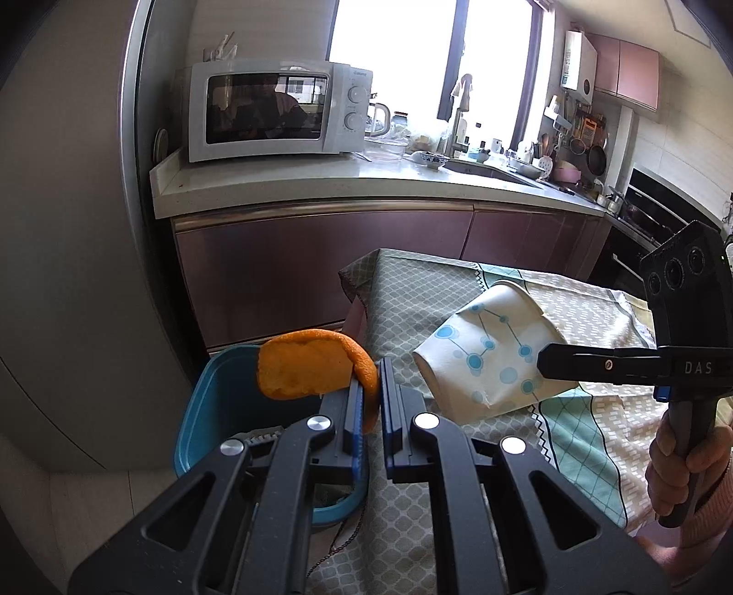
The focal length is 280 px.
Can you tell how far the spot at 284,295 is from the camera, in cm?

Around 58.7 centimetres

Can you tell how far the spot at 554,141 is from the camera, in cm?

Around 141.3 centimetres

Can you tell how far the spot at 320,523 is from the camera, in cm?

Around 16.8 centimetres

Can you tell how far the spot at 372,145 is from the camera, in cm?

Around 84.3 centimetres

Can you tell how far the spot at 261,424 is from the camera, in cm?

Around 34.6 centimetres

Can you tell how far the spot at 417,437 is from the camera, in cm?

Around 7.6 centimetres

